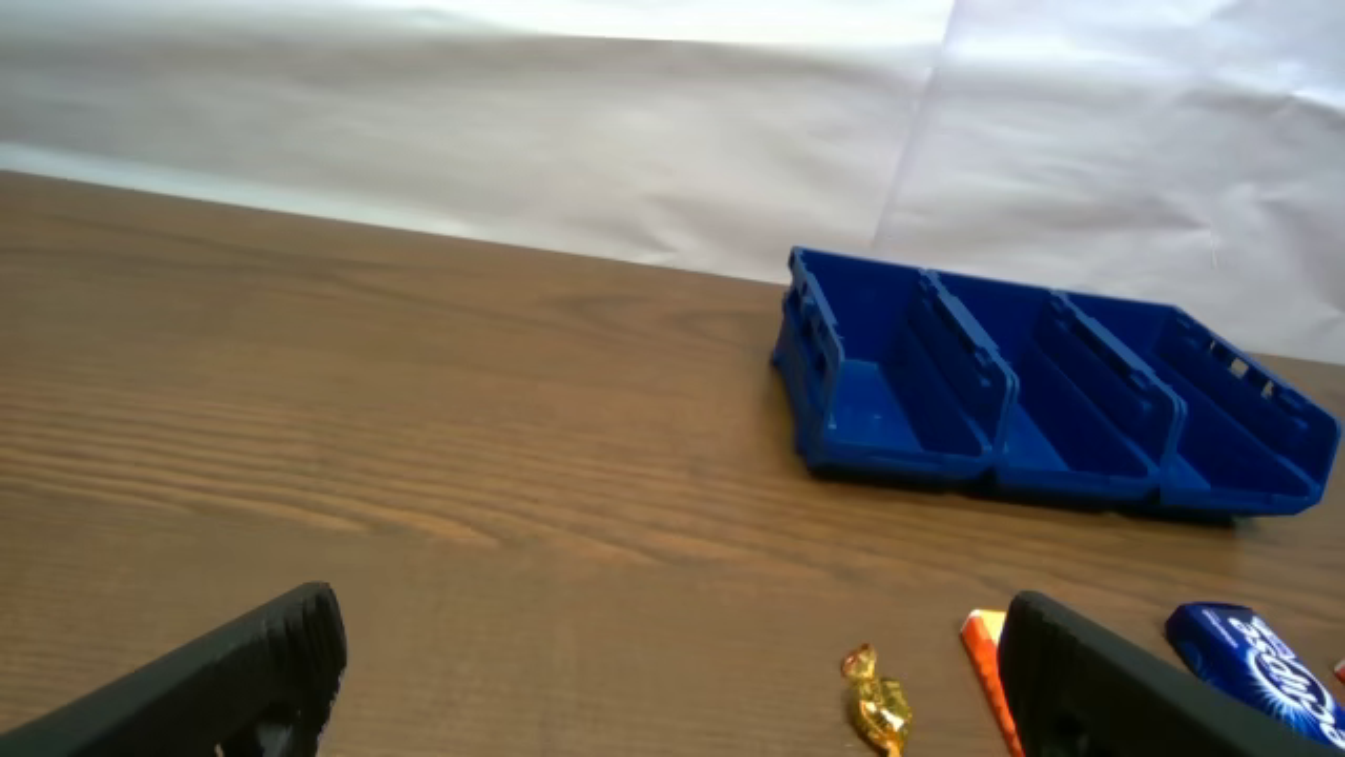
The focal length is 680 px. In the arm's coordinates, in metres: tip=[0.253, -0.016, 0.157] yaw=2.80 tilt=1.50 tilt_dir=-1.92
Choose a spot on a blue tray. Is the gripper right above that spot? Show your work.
Blue tray: pixel (974, 396)
Going straight down, the gripper lands: below the image
Error right in the image ≈ 0.178 m
Error up in the image ≈ 0.269 m
Image right, in the arm's axes = (cos(yaw), sin(yaw)) = (cos(2.80), sin(2.80)) = (-0.942, 0.335)
Image up, in the arm's axes = (-sin(yaw), cos(yaw)) = (-0.335, -0.942)
Move = error right × image right + error up × image up = 0.178 × (-0.942, 0.335) + 0.269 × (-0.335, -0.942) = (-0.258, -0.194) m
New position = tip + move = (0.253, -0.016) + (-0.258, -0.194) = (-0.005, -0.210) m
Length of the move = √((-0.258)² + (-0.194)²) = 0.323 m
Lined up (within 0.02 m)? 0.323 ≥ 0.02, so no
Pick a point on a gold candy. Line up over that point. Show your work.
Gold candy: pixel (879, 711)
Going straight down, the gripper lands: below the image
Error right in the image ≈ 0.108 m
Error up in the image ≈ 0.103 m
Image right, in the arm's axes = (cos(yaw), sin(yaw)) = (cos(2.80), sin(2.80)) = (-0.942, 0.335)
Image up, in the arm's axes = (-sin(yaw), cos(yaw)) = (-0.335, -0.942)
Move = error right × image right + error up × image up = 0.108 × (-0.942, 0.335) + 0.103 × (-0.335, -0.942) = (-0.136, -0.061) m
New position = tip + move = (0.253, -0.016) + (-0.136, -0.061) = (0.117, -0.077) m
Length of the move = √((-0.136)² + (-0.061)²) = 0.149 m
Already lined up (within 0.02 m)? 0.149 ≥ 0.02, so no
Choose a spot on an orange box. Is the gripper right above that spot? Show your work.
Orange box: pixel (982, 627)
Going straight down, the gripper lands: below the image
Error right in the image ≈ 0.171 m
Error up in the image ≈ 0.158 m
Image right, in the arm's axes = (cos(yaw), sin(yaw)) = (cos(2.80), sin(2.80)) = (-0.942, 0.335)
Image up, in the arm's axes = (-sin(yaw), cos(yaw)) = (-0.335, -0.942)
Move = error right × image right + error up × image up = 0.171 × (-0.942, 0.335) + 0.158 × (-0.335, -0.942) = (-0.214, -0.092) m
New position = tip + move = (0.253, -0.016) + (-0.214, -0.092) = (0.039, -0.108) m
Length of the move = √((-0.214)² + (-0.092)²) = 0.233 m
Lined up (within 0.02 m)? 0.233 ≥ 0.02, so no
